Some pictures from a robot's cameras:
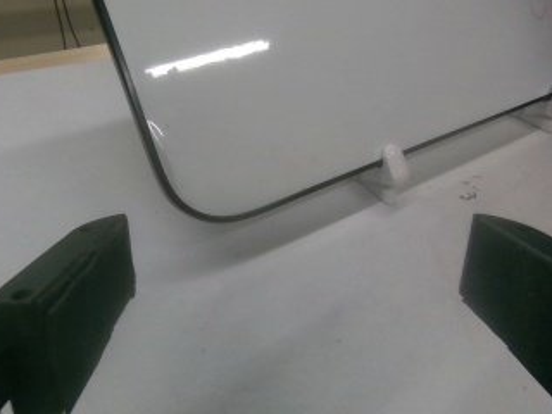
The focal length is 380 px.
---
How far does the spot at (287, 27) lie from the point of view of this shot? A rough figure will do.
Approx. 185 mm.
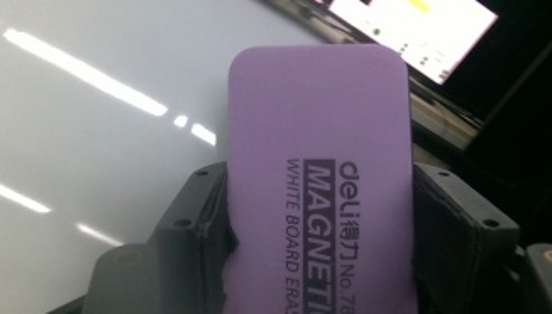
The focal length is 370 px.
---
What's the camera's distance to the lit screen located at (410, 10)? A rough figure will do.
Approx. 1483 mm.
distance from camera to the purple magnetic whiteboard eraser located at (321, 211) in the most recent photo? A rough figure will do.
Approx. 86 mm.
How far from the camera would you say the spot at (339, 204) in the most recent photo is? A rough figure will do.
Approx. 86 mm.
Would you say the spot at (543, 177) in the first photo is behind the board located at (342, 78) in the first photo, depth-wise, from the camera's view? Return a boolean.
True
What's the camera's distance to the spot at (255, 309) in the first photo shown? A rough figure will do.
Approx. 174 mm.
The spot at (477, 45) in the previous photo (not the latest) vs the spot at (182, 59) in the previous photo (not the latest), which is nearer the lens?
The spot at (182, 59) in the previous photo (not the latest).
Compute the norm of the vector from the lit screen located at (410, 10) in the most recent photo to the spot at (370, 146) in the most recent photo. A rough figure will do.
Approx. 1601 mm.
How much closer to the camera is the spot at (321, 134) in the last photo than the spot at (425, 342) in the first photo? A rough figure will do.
81 mm.
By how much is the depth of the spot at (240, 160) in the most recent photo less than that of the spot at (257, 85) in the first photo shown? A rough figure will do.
90 mm.
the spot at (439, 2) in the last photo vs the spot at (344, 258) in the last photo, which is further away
The spot at (439, 2) in the last photo.
